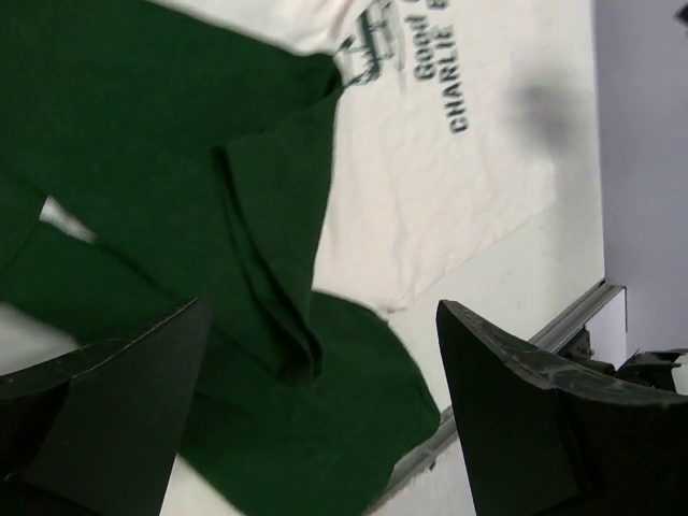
range to the point at (83, 177):
22 cm
camera-to-point at (145, 330) distance:
11 cm
lens-to-point at (92, 255) distance:
22 cm
depth reading for the point at (99, 363):
9 cm
the point at (559, 142) depth value:
60 cm
viewer distance to the point at (162, 295):
24 cm
